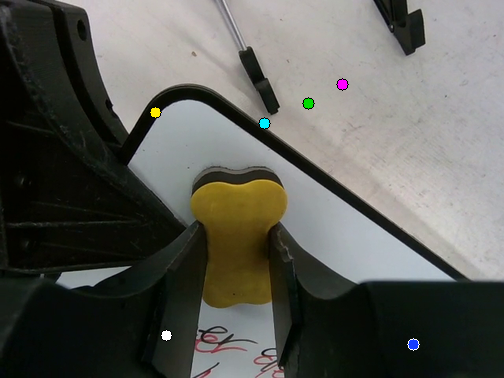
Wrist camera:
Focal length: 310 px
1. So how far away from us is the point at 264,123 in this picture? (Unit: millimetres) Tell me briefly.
About 324 millimeters from the camera.
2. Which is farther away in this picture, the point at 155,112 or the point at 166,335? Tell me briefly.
Probably the point at 155,112.
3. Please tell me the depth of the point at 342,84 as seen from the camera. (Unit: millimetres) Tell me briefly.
The depth is 312 millimeters.
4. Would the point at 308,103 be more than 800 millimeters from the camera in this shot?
No.
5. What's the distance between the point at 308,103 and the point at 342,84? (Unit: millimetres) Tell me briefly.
It comes to 38 millimeters.
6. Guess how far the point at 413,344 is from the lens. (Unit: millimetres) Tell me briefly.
31 millimeters.
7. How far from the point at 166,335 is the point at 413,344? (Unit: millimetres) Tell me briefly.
Straight line: 62 millimeters.
